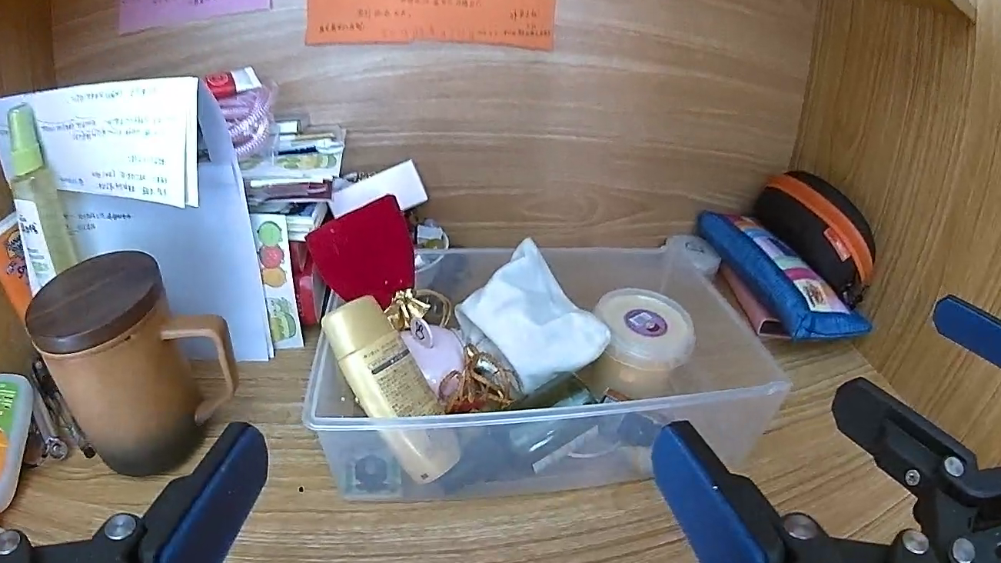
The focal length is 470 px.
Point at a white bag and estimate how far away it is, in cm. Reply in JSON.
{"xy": [523, 311], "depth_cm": 28.1}
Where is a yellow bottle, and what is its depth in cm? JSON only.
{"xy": [377, 366], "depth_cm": 23.3}
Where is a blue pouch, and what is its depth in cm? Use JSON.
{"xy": [809, 311], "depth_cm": 31.8}
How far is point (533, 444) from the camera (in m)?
0.22
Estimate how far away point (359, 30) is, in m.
0.34
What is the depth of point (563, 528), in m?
0.23
